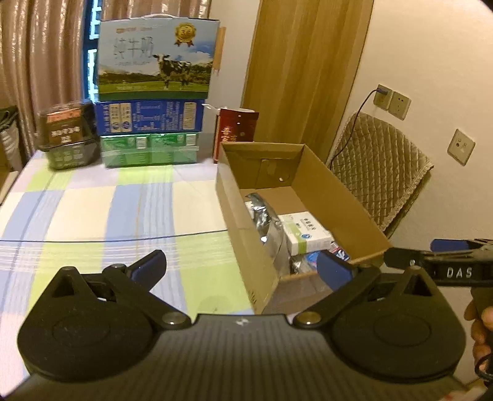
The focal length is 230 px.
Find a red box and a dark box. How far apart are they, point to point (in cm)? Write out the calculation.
Red box: at (237, 126), depth: about 57.2 cm
Dark box: at (68, 136), depth: about 45.2 cm
Gap in the image plane: about 43.5 cm
Depth gap = 57.2 - 45.2 = 12.0 cm
Total distance = sqrt(gap in the image plane^2 + depth gap^2) = sqrt(43.5^2 + 12.0^2) = 45.1 cm
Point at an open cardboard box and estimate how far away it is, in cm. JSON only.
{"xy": [240, 216], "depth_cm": 35.2}
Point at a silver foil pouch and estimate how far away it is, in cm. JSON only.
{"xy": [266, 219], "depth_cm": 36.8}
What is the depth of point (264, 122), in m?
0.85
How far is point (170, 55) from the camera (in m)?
0.42
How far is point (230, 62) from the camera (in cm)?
83.4
